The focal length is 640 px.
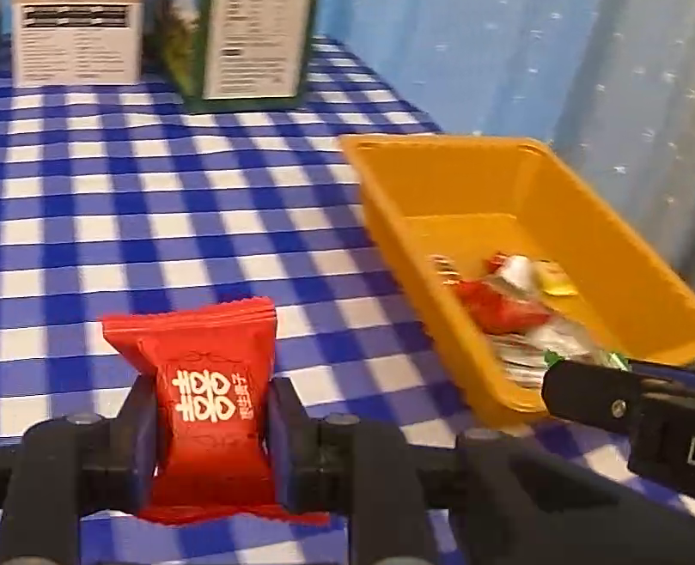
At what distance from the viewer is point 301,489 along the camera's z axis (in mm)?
97

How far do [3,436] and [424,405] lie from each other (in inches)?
9.48

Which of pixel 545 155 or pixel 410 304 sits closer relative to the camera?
pixel 410 304

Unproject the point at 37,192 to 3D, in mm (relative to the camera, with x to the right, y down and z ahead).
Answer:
(-235, -68, 447)

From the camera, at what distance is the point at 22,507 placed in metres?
0.068

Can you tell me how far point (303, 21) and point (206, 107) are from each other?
0.128m

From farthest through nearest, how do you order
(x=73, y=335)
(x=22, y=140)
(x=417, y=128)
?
1. (x=417, y=128)
2. (x=22, y=140)
3. (x=73, y=335)

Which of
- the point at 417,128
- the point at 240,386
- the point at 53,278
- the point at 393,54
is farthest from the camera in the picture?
the point at 393,54

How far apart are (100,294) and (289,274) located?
0.432 ft

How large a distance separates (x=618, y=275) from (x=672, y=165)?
29.97 inches

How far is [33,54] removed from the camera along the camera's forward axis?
56.4 centimetres

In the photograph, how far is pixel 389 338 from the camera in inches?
16.62

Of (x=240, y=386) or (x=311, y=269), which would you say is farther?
(x=311, y=269)

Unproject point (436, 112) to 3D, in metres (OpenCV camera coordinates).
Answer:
(0.154, -0.277, 1.037)

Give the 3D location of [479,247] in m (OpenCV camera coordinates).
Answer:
(0.110, -0.027, 0.527)

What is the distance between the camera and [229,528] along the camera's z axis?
292 mm

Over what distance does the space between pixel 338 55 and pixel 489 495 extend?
2.587 ft

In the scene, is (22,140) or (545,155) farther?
(545,155)

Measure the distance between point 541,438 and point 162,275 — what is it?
26.9cm

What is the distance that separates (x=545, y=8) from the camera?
957 mm

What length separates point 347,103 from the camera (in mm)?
688

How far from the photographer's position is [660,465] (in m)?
0.134

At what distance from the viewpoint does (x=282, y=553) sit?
289 mm
